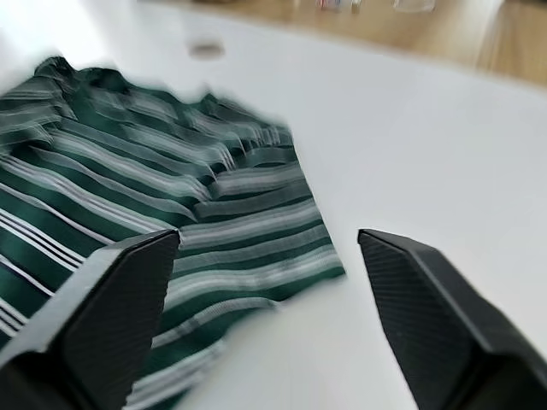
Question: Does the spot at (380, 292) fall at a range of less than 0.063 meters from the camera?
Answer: no

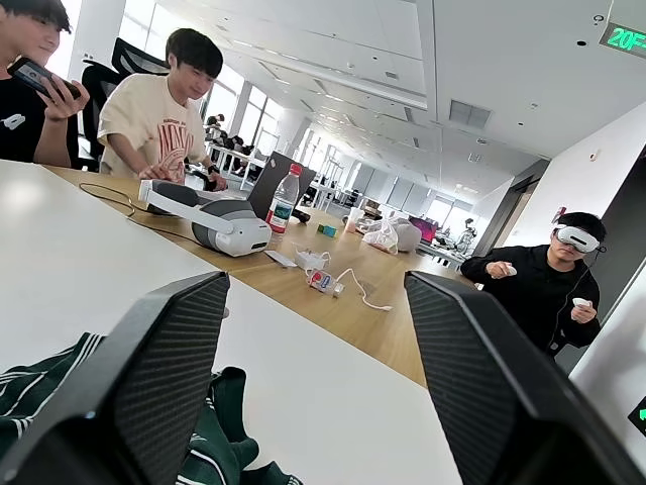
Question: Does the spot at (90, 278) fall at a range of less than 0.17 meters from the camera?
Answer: no

